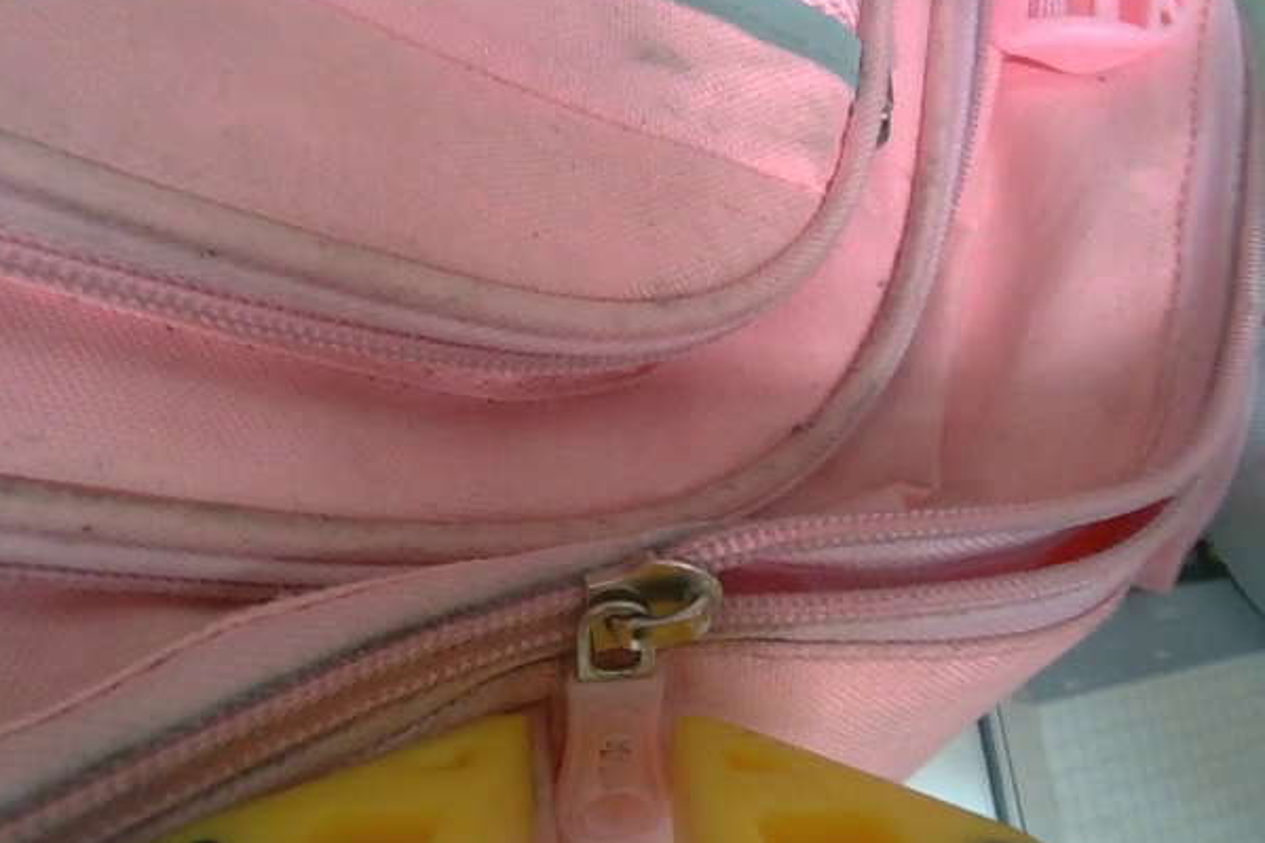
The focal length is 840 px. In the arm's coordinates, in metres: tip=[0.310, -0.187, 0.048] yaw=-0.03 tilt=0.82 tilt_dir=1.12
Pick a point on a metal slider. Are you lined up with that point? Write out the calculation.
Metal slider: pixel (647, 611)
Going straight down, the gripper lands at: (597, 755)
Error right in the image: about -0.001 m
Error up in the image: about 0.015 m
Image right, in the arm's axes = (cos(yaw), sin(yaw)) = (cos(-0.03), sin(-0.03)) = (1.000, -0.030)
Image up, in the arm's axes = (-sin(yaw), cos(yaw)) = (0.030, 1.000)
Move = error right * image right + error up * image up = -0.001 * (1.000, -0.030) + 0.015 * (0.030, 1.000) = (-0.001, 0.015) m
New position = tip + move = (0.310, -0.187) + (-0.001, 0.015) = (0.309, -0.172) m
Distance to move = sqrt((-0.001)^2 + 0.015^2) = 0.015 m
Lined up (within 0.02 m)? 0.015 < 0.02, so yes
